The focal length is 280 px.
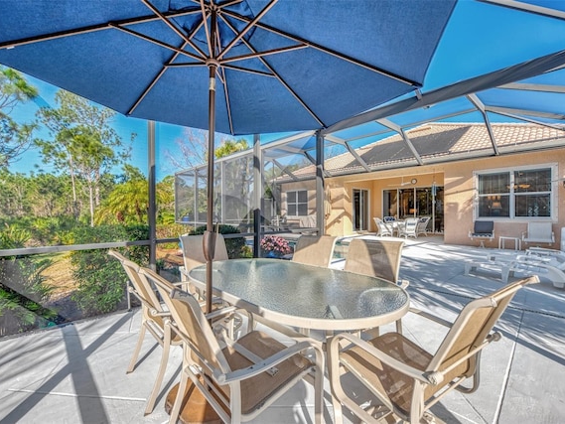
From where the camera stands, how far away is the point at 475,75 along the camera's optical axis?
3.84 m

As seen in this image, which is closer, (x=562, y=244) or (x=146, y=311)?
(x=146, y=311)

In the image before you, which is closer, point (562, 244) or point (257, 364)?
point (257, 364)

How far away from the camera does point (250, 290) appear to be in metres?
2.08

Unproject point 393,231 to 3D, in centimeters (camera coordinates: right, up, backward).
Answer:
(477, -85, -1201)

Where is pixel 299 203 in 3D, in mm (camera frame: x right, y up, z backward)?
(426, 223, -7008)

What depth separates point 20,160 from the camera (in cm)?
306

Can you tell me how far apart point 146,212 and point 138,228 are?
245mm

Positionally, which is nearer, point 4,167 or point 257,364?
point 257,364

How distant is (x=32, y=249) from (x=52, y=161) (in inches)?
39.4

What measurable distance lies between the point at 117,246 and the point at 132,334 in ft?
3.54

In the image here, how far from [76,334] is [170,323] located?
2.11 meters

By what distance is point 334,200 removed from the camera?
12705mm

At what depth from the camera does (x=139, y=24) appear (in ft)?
6.58

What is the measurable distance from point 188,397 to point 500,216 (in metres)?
10.4

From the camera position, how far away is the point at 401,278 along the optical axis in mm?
5187

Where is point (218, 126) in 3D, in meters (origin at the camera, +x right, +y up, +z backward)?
(-0.73, 0.98, -3.26)

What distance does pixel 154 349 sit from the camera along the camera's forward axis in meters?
2.74

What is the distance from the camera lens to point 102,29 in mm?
1895

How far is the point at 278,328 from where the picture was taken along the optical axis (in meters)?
2.33

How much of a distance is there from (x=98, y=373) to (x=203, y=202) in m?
2.57

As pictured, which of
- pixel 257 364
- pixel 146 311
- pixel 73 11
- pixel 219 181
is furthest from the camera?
pixel 219 181

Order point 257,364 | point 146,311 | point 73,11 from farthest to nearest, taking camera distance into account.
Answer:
point 146,311, point 73,11, point 257,364
